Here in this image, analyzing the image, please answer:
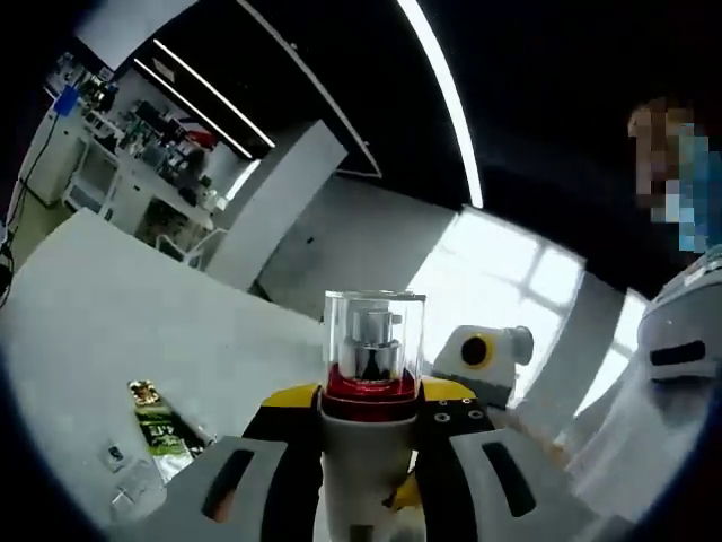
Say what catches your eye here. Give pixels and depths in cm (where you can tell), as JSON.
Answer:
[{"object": "green tube", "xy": [157, 427]}, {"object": "white table", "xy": [102, 329]}, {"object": "white bottle", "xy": [361, 451], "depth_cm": 7.4}]

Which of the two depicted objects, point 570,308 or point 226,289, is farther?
point 570,308

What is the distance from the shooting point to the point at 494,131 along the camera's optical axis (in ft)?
5.628

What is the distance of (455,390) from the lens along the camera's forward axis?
8.8 cm

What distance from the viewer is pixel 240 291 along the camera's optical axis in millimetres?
1186

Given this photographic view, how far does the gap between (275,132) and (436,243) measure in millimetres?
3848

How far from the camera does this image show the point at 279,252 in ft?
12.689

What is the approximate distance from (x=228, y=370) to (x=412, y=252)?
257.7 centimetres

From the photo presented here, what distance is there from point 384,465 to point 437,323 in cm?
258.6

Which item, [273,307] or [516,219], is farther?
[516,219]

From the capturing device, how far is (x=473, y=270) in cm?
251.7

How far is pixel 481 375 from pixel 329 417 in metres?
0.133

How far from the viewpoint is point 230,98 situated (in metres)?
3.309

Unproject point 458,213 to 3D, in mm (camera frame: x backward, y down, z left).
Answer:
(-2800, -714, -1165)

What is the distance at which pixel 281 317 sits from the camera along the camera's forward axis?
4.221 ft

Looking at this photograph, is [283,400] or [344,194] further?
[344,194]

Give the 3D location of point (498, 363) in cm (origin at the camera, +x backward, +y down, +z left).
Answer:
(-15.4, 7.1, -10.1)

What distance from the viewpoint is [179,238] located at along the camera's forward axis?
292.3 cm
